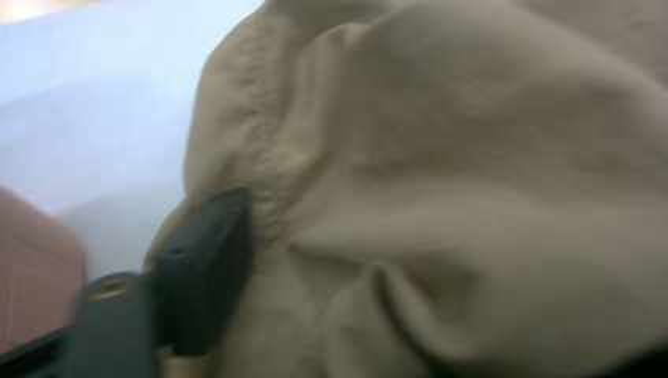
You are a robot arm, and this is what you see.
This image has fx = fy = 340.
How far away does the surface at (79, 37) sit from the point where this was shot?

8.0 inches

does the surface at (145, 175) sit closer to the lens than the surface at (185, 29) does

Yes

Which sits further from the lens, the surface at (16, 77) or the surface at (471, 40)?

The surface at (16, 77)

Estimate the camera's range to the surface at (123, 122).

6.7 inches

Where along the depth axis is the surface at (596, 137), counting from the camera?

5.0 inches

